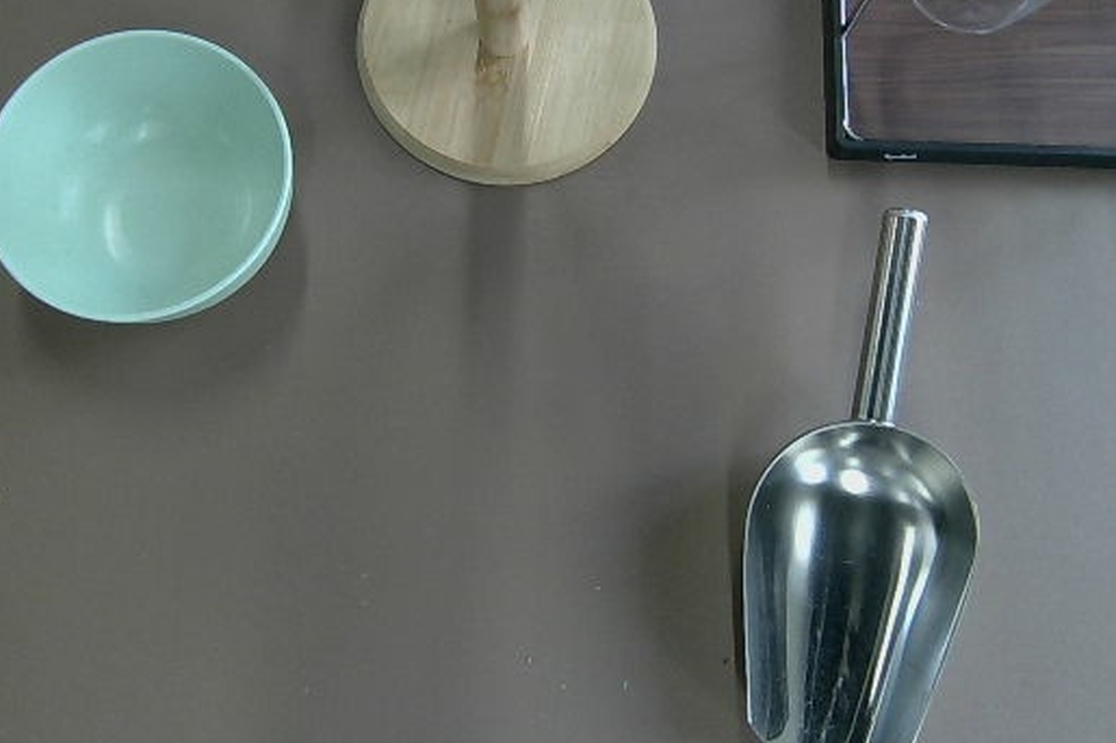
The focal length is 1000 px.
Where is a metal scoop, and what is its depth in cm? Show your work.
Pixel: (863, 516)
Endpoints: (759, 485), (961, 485)
Size in pixels = 961 - 759 = 202 px
Real size ≈ 8.3 cm
Distance from the camera = focal length × real size / size in pixels = 1000 × 8.3 / 202 = 41.1 cm
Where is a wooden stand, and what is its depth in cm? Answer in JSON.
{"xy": [508, 22], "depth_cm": 46.5}
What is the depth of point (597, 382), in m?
0.472
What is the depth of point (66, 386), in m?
0.469
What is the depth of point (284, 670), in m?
0.442
